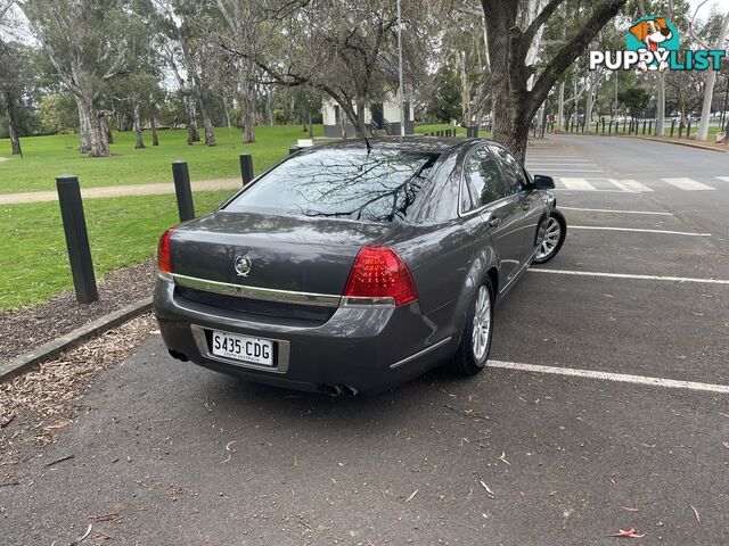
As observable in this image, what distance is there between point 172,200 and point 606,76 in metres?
54.6

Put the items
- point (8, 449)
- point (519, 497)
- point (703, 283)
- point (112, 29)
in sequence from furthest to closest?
point (112, 29)
point (703, 283)
point (8, 449)
point (519, 497)

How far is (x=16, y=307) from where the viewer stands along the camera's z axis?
519 centimetres

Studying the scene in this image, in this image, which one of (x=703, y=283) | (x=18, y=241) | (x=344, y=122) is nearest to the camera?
(x=703, y=283)

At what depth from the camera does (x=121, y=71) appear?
3562cm

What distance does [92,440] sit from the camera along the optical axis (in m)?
3.16

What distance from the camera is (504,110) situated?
8711 millimetres

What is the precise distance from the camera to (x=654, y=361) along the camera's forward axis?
13.1ft

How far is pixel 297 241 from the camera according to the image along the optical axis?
9.75ft

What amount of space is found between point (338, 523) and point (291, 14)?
12946mm

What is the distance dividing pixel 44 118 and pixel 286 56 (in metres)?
70.7

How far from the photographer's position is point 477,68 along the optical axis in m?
43.4

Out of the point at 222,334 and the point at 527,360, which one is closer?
the point at 222,334

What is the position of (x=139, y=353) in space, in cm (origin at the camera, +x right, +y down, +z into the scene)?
(-169, 60, 429)

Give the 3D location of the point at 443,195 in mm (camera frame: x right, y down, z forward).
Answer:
(491, -484, 3547)

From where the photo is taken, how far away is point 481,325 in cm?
380

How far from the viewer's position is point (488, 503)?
2586 millimetres

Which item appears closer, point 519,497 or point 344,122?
point 519,497

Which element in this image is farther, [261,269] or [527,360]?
[527,360]

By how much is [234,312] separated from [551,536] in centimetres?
187

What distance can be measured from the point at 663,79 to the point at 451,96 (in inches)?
1270

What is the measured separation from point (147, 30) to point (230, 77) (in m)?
30.9

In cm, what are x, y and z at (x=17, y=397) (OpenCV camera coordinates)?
(-219, 79, 362)
